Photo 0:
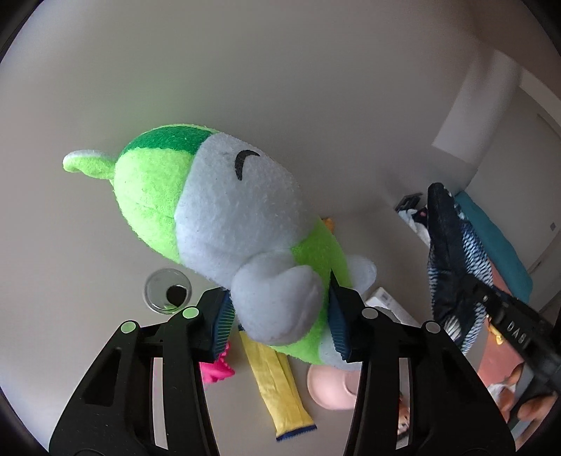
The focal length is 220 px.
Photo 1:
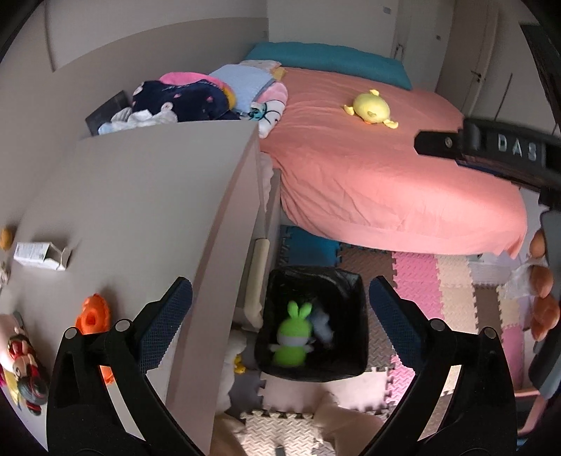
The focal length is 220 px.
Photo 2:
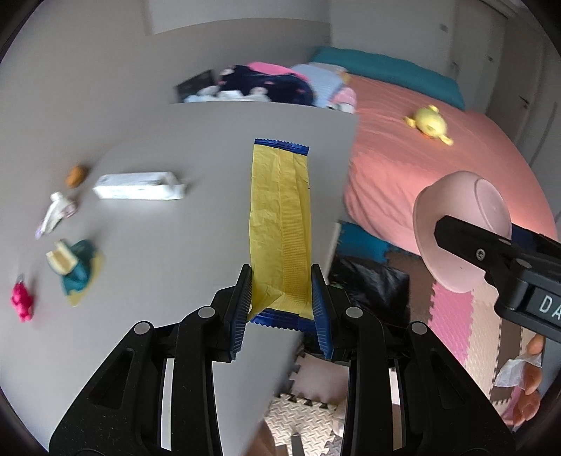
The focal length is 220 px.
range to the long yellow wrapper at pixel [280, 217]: 5 inches
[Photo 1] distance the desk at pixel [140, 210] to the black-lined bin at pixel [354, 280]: 24 inches
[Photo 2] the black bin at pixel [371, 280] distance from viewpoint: 26 inches
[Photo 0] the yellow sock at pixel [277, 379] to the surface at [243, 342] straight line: 2 inches
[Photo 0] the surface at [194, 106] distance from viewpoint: 7 inches
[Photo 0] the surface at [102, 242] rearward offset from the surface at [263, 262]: 5 inches
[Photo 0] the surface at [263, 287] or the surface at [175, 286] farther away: the surface at [175, 286]
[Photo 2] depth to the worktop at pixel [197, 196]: 8 inches
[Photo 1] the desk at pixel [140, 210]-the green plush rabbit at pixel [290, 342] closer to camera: the desk
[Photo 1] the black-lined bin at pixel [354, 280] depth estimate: 25 inches
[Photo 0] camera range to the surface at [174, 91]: 6 inches
